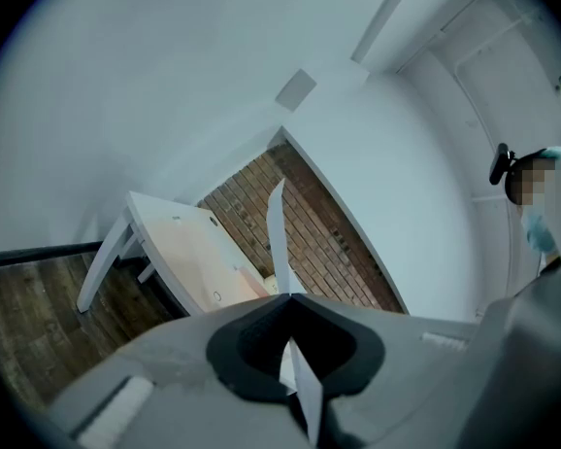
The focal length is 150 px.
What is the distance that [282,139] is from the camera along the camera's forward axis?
2.917 ft

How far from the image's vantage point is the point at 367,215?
0.797 metres

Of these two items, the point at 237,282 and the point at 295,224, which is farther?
the point at 295,224

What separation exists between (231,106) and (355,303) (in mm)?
1424

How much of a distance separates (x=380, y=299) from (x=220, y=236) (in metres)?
1.266

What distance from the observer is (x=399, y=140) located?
79.2cm

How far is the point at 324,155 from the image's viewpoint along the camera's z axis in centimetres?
77.5

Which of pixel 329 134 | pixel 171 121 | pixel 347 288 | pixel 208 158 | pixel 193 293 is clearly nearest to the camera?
pixel 193 293

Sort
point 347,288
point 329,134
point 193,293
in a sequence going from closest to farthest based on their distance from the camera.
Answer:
point 193,293
point 329,134
point 347,288

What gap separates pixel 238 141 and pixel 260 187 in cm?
30.3

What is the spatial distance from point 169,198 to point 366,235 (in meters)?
1.170

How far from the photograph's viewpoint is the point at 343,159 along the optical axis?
780 mm

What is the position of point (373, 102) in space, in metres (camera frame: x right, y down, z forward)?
(0.682, -0.909, 0.777)

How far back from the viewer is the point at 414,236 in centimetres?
81.7

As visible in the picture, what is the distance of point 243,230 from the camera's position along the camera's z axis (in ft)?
2.945

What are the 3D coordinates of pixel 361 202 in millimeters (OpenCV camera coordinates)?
(479, -128, 793)

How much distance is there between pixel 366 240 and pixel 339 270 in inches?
10.87

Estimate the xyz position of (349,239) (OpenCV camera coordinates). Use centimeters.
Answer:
(47.6, 10.6, 94.6)

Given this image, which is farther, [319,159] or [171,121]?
[319,159]

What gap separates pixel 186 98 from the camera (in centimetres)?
36.0

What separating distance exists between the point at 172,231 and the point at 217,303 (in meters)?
0.243

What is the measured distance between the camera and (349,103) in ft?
2.530

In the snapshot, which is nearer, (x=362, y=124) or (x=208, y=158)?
(x=208, y=158)
